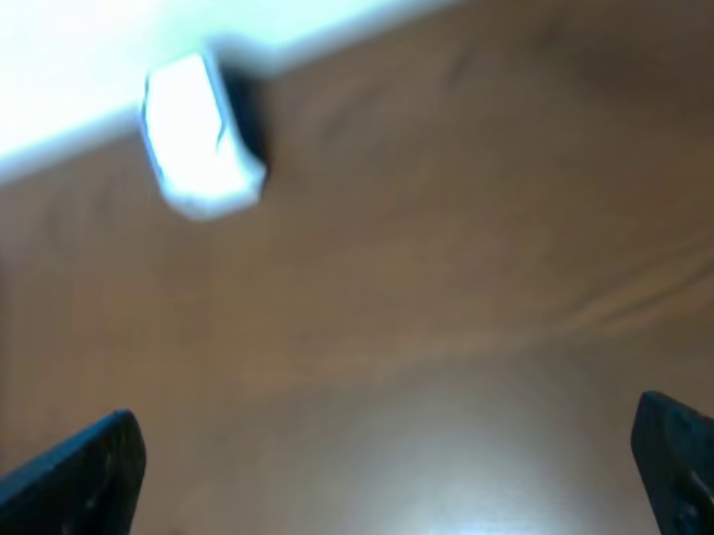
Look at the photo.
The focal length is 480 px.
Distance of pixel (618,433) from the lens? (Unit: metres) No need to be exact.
0.36m
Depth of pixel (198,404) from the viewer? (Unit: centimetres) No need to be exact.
51cm
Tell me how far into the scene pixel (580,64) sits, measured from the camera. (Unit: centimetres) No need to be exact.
40cm
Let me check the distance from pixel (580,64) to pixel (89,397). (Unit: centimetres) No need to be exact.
61cm
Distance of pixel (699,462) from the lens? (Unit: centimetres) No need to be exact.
7cm
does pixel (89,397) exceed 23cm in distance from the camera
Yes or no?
yes
